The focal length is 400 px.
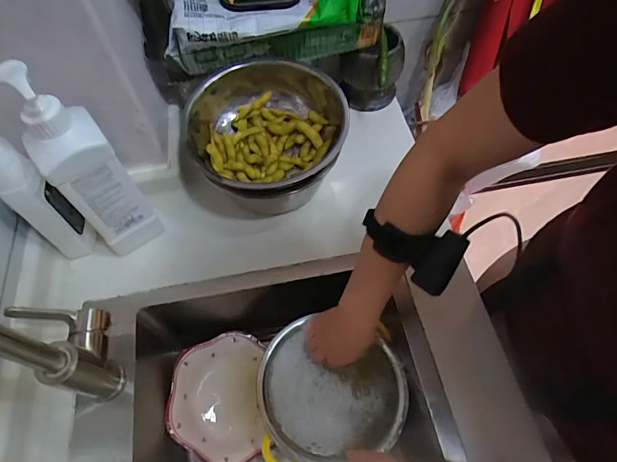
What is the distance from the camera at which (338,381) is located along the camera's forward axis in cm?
55.7

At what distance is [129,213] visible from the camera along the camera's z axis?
0.526m

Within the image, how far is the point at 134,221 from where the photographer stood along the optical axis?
0.542 m

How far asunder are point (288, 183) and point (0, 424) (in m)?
0.422

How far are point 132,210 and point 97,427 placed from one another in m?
0.283

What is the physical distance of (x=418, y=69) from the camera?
81.2 cm

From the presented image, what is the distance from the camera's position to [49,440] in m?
0.457

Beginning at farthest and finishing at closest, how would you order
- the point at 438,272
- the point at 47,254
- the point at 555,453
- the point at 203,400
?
the point at 203,400
the point at 47,254
the point at 555,453
the point at 438,272

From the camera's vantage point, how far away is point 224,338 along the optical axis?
2.160 feet

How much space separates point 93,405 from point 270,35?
0.542 metres

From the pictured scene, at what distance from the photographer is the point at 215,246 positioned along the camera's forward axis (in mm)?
591

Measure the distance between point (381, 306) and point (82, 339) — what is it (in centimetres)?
35.5

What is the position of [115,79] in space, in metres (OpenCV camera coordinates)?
(-0.228, -0.179, 0.462)

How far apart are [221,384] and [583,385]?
47.8cm

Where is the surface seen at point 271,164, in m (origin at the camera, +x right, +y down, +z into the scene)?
(-0.053, -0.094, 0.562)

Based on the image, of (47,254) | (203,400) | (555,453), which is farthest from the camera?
(203,400)

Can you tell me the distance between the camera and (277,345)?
0.554 meters

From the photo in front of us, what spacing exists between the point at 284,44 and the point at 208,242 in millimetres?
309

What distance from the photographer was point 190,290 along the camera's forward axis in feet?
1.791

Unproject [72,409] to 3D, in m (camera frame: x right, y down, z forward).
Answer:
(-0.294, 0.222, 0.484)

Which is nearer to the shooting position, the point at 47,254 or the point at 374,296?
the point at 374,296

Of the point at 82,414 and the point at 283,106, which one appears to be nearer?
the point at 82,414
